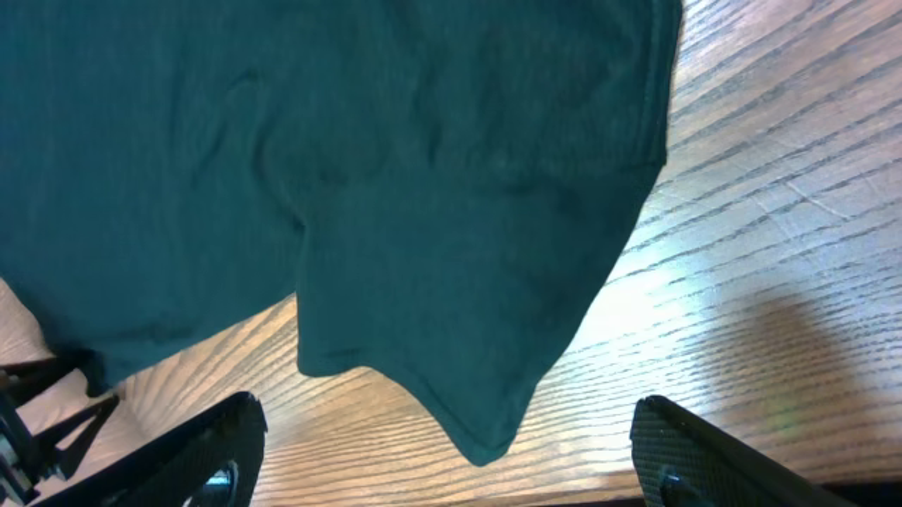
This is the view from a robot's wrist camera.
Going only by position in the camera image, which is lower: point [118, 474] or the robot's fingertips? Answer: Point [118, 474]
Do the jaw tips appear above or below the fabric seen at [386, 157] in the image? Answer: Below
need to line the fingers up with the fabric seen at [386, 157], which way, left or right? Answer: Left
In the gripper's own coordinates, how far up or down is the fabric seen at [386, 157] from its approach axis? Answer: 0.021 m up
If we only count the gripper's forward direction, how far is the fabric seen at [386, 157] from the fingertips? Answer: 0.146 m
